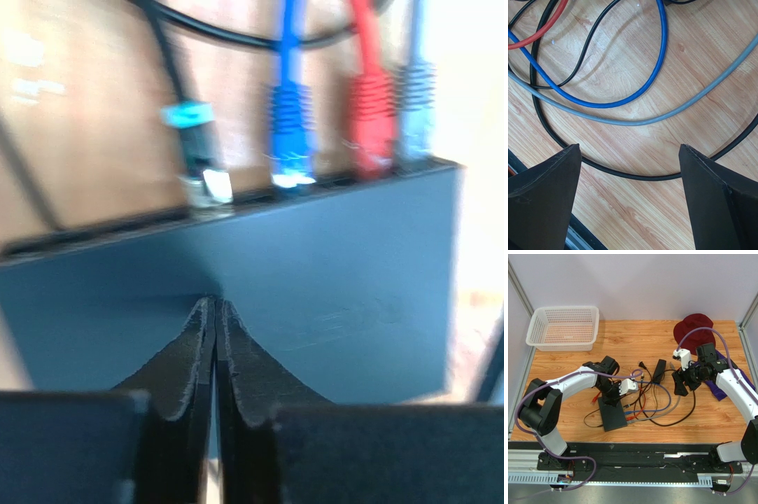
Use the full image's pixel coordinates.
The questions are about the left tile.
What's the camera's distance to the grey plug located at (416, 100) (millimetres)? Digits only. 148
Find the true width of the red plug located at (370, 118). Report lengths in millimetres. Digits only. 15
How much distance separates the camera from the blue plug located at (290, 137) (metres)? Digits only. 0.144
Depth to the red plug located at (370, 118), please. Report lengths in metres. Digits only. 0.148
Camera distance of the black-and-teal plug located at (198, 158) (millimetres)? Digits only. 146
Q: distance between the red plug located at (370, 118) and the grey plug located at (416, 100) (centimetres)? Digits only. 1.6
